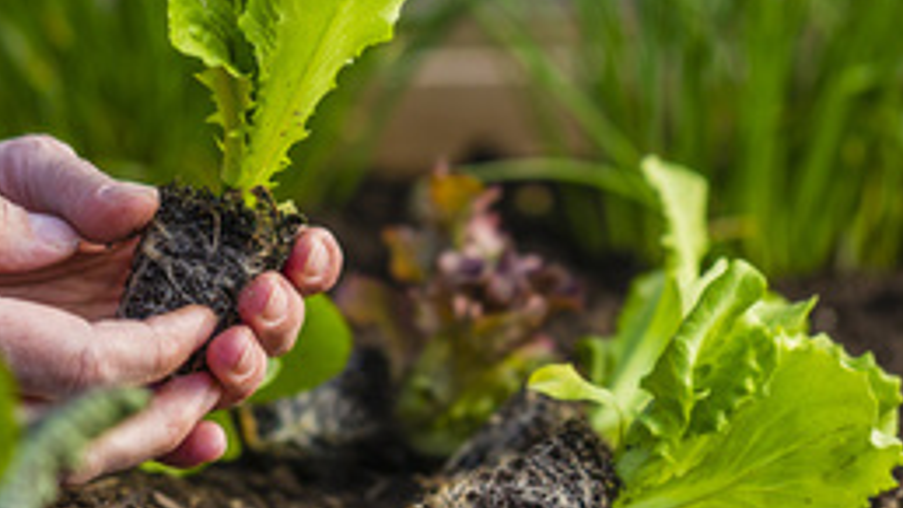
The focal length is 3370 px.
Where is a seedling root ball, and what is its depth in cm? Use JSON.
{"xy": [208, 250], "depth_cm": 92.3}
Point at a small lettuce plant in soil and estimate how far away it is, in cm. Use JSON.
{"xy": [274, 43], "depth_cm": 86.2}
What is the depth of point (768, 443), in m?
0.911
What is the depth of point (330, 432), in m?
1.047
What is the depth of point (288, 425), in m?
1.040
